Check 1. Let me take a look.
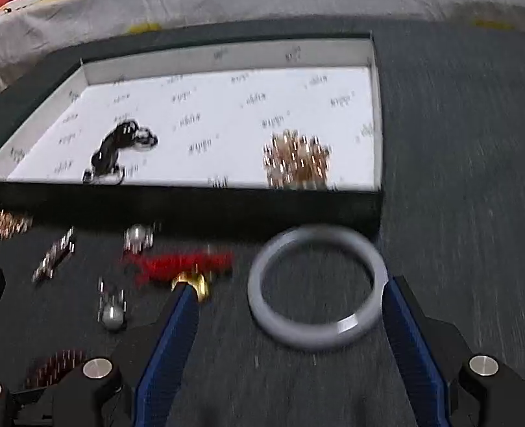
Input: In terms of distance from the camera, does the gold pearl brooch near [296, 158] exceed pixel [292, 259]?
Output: yes
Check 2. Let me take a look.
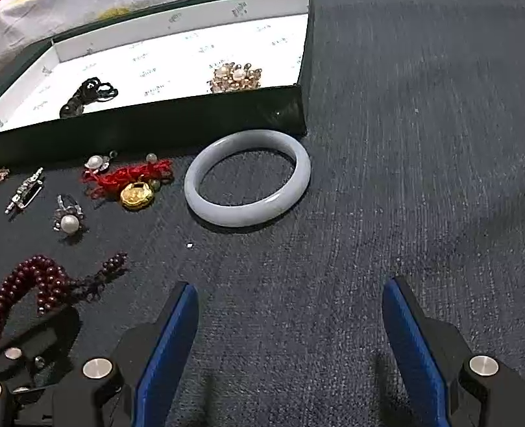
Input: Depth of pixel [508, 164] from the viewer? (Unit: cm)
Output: I'd estimate 18.2 centimeters.
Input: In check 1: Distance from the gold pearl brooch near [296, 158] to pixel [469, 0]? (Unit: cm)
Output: Best guess: 44.1 centimeters.
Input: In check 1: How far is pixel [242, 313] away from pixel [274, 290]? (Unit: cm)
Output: roughly 2.0 centimeters
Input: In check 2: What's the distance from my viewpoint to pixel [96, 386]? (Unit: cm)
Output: Pixel [96, 386] sits about 7.1 centimeters away.
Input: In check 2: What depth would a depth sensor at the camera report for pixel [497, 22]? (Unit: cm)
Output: That's 29.3 centimeters.
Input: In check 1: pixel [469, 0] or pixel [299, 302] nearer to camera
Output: pixel [299, 302]
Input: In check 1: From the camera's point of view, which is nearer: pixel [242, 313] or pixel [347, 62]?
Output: That would be pixel [242, 313].
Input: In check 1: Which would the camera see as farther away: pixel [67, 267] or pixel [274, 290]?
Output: That would be pixel [67, 267].
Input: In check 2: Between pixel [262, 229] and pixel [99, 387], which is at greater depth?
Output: The more distant is pixel [262, 229].
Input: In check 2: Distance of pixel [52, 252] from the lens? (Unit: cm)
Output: Roughly 21.1 centimeters from the viewpoint.
